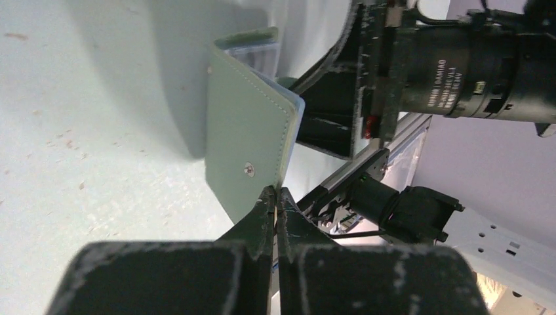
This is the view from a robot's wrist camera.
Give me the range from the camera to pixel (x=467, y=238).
About 33.5 centimeters.
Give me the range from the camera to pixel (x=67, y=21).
About 13.5 centimeters.
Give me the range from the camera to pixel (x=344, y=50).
About 16.4 centimeters.
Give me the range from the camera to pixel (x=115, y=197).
About 18.8 centimeters.
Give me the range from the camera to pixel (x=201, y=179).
About 23.5 centimeters.
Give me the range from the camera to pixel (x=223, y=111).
About 18.4 centimeters.
